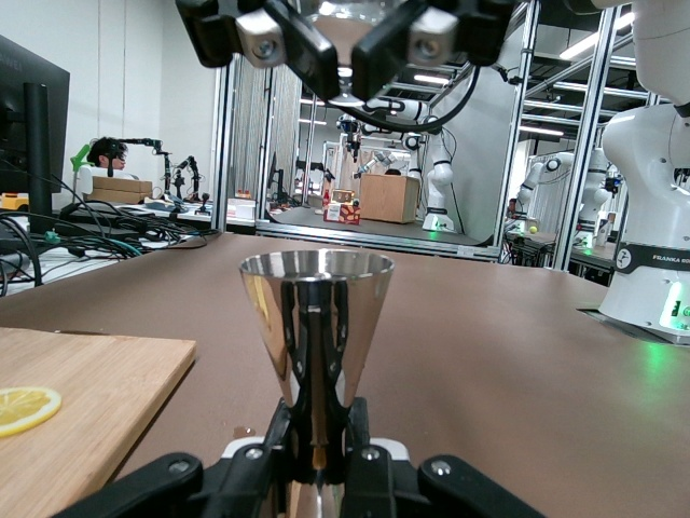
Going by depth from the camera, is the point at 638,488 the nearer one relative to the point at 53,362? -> Yes.
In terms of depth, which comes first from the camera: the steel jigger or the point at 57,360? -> The steel jigger.
